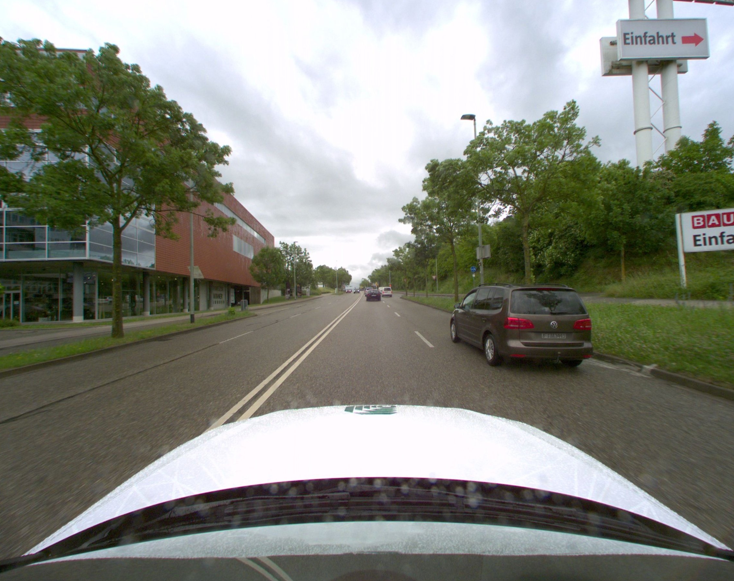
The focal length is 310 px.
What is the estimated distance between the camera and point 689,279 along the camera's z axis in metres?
11.5

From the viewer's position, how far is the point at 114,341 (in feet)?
35.8

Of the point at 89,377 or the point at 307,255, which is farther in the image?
the point at 307,255

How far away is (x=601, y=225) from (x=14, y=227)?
37.7 m

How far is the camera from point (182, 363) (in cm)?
722

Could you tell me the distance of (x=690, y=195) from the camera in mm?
20158

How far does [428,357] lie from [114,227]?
40.1ft

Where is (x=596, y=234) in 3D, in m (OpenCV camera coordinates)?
(14.81, -3.58, 20.29)

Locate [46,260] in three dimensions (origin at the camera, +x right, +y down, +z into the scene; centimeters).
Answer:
(-2031, -187, 1981)

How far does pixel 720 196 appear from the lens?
19.3m

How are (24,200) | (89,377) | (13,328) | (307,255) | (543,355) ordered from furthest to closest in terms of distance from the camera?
(307,255), (13,328), (24,200), (89,377), (543,355)

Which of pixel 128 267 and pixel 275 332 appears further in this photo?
pixel 128 267

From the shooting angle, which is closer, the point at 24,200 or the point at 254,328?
the point at 24,200

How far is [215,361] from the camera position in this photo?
7.29 meters

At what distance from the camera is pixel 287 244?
60468 mm

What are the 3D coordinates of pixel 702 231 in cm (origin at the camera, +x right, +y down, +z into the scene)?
(1260, -217, 1178)

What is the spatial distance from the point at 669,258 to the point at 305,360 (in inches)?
976

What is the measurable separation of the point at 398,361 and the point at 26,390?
6867 millimetres

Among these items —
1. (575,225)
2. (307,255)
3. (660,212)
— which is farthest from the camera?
(307,255)

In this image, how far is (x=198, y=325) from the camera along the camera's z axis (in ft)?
51.1

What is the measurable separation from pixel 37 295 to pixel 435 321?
3731 cm

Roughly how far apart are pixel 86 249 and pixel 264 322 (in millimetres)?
13809

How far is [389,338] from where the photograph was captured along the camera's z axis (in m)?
9.45
